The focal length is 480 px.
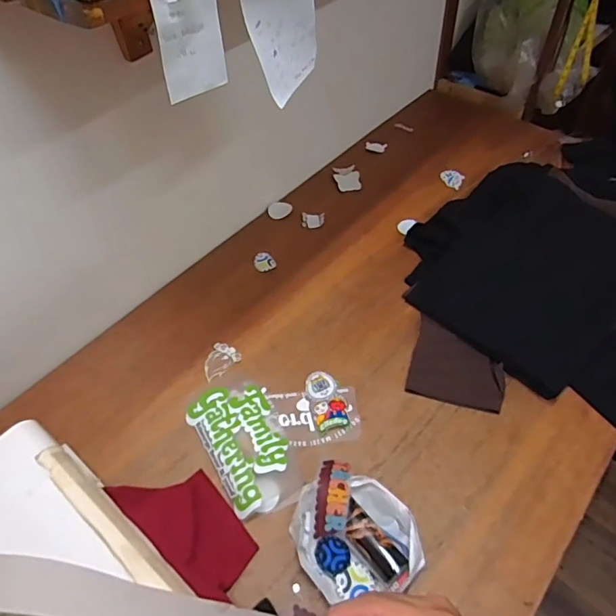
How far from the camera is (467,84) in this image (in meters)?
1.58

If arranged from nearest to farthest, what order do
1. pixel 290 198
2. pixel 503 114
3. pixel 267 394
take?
pixel 267 394, pixel 290 198, pixel 503 114

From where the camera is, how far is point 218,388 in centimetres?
91.0

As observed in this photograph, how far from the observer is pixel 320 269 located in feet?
3.61

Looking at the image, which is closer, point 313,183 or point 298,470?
point 298,470

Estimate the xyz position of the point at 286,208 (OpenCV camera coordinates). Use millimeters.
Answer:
(-55, -259, 1244)

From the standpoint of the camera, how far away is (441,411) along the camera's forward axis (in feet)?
2.88

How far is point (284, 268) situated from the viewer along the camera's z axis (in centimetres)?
110.8

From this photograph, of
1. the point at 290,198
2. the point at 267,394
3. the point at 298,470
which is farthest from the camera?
the point at 290,198

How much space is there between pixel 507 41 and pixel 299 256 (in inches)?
35.58

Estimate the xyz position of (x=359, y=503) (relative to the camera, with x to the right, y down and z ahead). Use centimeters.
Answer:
(8.2, 31.1, 76.0)

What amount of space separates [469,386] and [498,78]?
0.98 m

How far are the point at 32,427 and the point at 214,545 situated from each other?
327 mm

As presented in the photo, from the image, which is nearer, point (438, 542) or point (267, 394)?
point (438, 542)

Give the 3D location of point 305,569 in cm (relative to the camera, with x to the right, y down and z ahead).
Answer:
(-0.4, 38.7, 70.8)

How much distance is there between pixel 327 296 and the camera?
1042mm

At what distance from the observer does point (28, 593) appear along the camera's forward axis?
210 mm

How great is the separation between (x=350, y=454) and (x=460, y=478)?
0.615ft

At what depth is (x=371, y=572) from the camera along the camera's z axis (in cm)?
69.7

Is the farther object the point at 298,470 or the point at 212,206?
the point at 212,206

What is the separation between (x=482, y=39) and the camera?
1434mm

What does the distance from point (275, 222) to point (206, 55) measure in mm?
707

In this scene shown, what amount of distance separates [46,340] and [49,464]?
0.37 m
